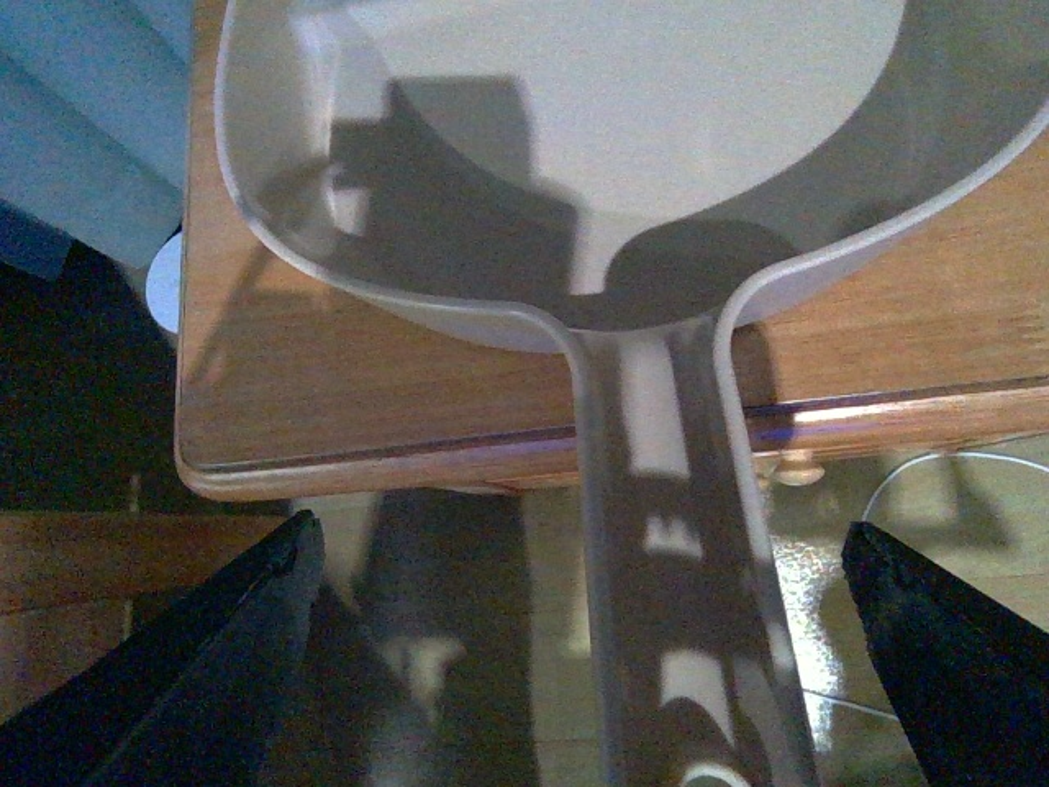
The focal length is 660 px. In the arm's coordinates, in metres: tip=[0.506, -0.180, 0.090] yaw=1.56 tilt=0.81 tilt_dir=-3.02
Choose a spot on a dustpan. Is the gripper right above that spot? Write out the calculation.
Dustpan: pixel (656, 115)
Going straight down, the gripper lands at: (583, 544)
Error right in the image ≈ 0.022 m
Error up in the image ≈ 0.135 m
Image right, in the arm's axes = (cos(yaw), sin(yaw)) = (cos(1.56), sin(1.56)) = (0.011, 1.000)
Image up, in the arm's axes = (-sin(yaw), cos(yaw)) = (-1.000, 0.011)
Move = error right × image right + error up × image up = 0.022 × (0.011, 1.000) + 0.135 × (-1.000, 0.011) = (-0.135, 0.023) m
Target = tip + move = (0.506, -0.180) + (-0.135, 0.023) = (0.371, -0.157) m
Distance to move = √((-0.135)² + 0.023²) = 0.137 m
Lined up (within 0.02 m)? 0.137 ≥ 0.02, so no
